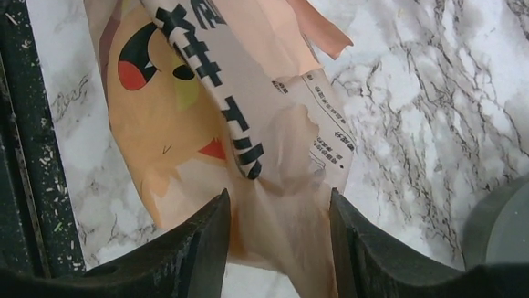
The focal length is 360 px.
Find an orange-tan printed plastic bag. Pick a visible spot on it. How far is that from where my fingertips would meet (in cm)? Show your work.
Where the fingertips would meet: pixel (279, 204), depth ≈ 14.9 cm
Orange-tan printed plastic bag: pixel (183, 117), depth ≈ 16.5 cm
Forward = object depth - fingertip depth = 16.5 - 14.9 = 1.6 cm
Right of the fingertips ≈ -4.5 cm
Down from the fingertips ≈ -3.8 cm
Straight-line distance = sqrt(forward^2 + right^2 + down^2) = sqrt(1.6^2 + (-4.5)^2 + (-3.8)^2) = 6.1 cm
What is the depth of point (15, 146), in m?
0.266
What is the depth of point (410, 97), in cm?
27.8
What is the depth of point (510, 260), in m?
0.278
